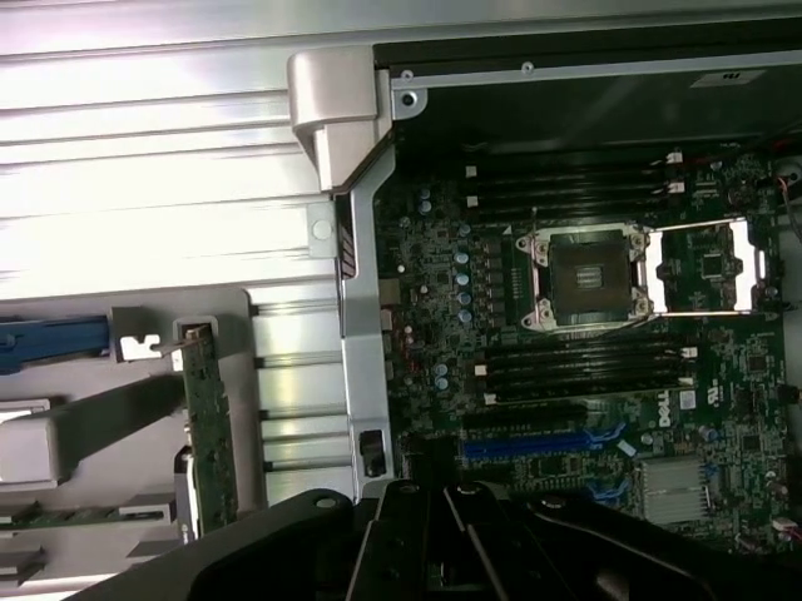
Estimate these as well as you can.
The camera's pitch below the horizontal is 89°.
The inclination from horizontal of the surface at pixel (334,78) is 4°.
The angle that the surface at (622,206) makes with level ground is 5°.
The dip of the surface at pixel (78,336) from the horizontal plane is 90°.
